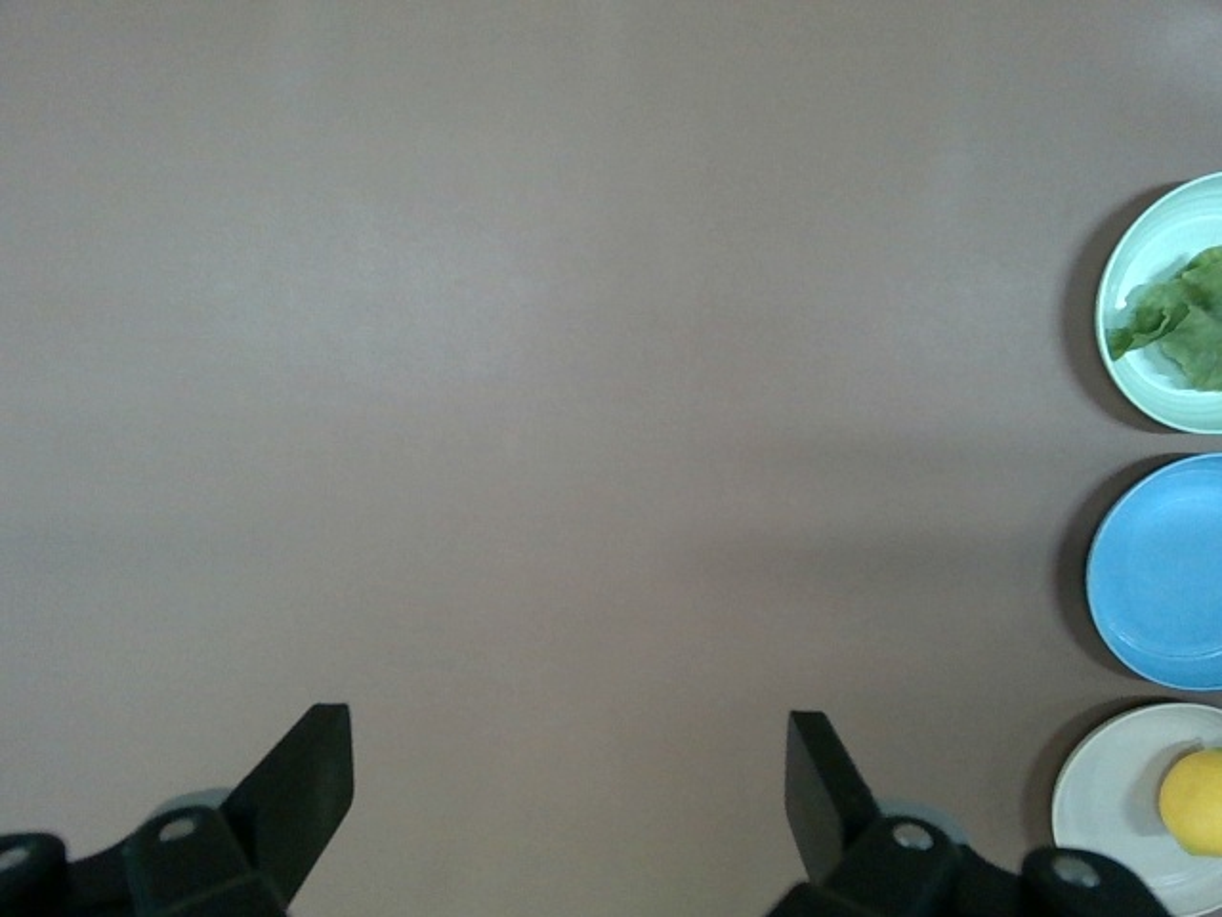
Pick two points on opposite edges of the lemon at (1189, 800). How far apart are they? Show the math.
Real size ≈ 7.5 cm
Opposite edges: (1189, 753), (1189, 851)
Apparent size = 851 - 753 = 98 px
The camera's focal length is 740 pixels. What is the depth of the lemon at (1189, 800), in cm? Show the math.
Distance = focal length × real size / apparent size = 740 × 7.5 / 98 = 56.6 cm
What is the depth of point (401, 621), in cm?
62.6
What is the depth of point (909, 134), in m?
0.57
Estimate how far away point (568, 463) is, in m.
0.61
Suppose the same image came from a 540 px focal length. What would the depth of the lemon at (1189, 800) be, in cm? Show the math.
Distance = focal length × real size / apparent size = 540 × 7.5 / 98 = 41.3 cm
